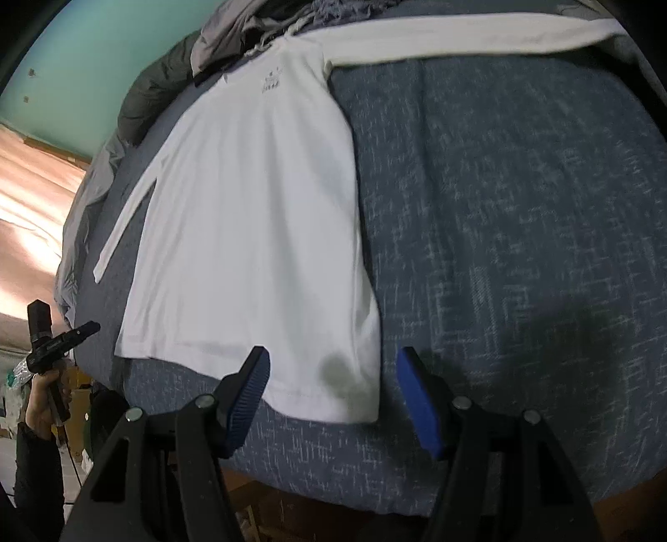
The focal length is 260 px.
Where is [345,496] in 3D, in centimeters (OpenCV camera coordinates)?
(0.9, 14.8, 13.5)

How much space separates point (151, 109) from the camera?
0.684 metres

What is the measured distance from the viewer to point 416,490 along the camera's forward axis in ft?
0.375

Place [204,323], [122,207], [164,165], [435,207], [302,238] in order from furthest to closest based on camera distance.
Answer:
1. [122,207]
2. [164,165]
3. [204,323]
4. [302,238]
5. [435,207]

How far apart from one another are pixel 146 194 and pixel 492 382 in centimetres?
69.8

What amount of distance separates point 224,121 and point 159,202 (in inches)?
7.92

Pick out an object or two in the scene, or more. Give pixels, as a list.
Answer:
- curtain (29, 200)

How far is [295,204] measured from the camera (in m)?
0.218

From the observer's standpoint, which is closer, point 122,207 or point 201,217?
point 201,217

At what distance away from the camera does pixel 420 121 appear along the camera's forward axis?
0.593ft

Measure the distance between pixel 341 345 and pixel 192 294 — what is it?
0.643 ft

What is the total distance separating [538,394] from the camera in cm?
9.6

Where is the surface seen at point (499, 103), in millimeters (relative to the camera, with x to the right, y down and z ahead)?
(147, -162, 146)

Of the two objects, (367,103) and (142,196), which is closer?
(367,103)

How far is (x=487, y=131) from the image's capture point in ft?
0.488

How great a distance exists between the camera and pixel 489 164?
14.3 cm

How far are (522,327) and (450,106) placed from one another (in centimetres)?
19.5

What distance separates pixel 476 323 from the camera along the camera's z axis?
0.126m
